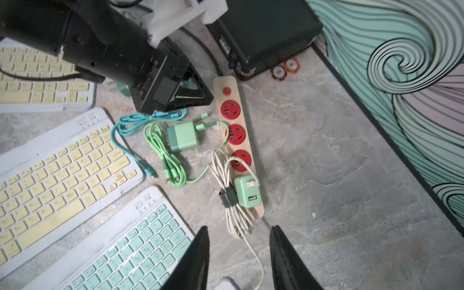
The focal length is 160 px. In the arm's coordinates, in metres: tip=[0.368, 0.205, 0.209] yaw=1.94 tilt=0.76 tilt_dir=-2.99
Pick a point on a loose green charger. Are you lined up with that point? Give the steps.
Loose green charger: pixel (184, 137)
Spot straight below the gripper: (212, 206)
Gap right in the image: about -0.056 m
Gap up in the image: about 0.107 m
Image right, in the arm's axes = (cos(yaw), sin(yaw)) = (cos(1.94), sin(1.94)) = (-0.361, 0.933)
Image up, in the arm's axes = (-sin(yaw), cos(yaw)) = (-0.933, -0.361)
Move = gap right * image right + gap up * image up = -0.056 * (-0.361, 0.933) + 0.107 * (-0.933, -0.361) = (-0.080, -0.091) m
Goal = tip + move = (0.368, 0.205) + (-0.080, -0.091) = (0.288, 0.114) m
Distance to move = sqrt((-0.080)^2 + (-0.091)^2) = 0.121 m
Lined up (within 0.02 m)? 0.121 >= 0.02, so no
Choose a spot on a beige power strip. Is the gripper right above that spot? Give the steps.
Beige power strip: pixel (232, 82)
Spot straight below the gripper: (212, 206)
Gap right in the image: about 0.025 m
Gap up in the image: about 0.215 m
Image right, in the arm's axes = (cos(yaw), sin(yaw)) = (cos(1.94), sin(1.94)) = (-0.361, 0.933)
Image up, in the arm's axes = (-sin(yaw), cos(yaw)) = (-0.933, -0.361)
Move = gap right * image right + gap up * image up = 0.025 * (-0.361, 0.933) + 0.215 * (-0.933, -0.361) = (-0.210, -0.054) m
Goal = tip + move = (0.368, 0.205) + (-0.210, -0.054) = (0.158, 0.151) m
Distance to move = sqrt((-0.210)^2 + (-0.054)^2) = 0.217 m
Lined up (within 0.02 m)? 0.217 >= 0.02, so no
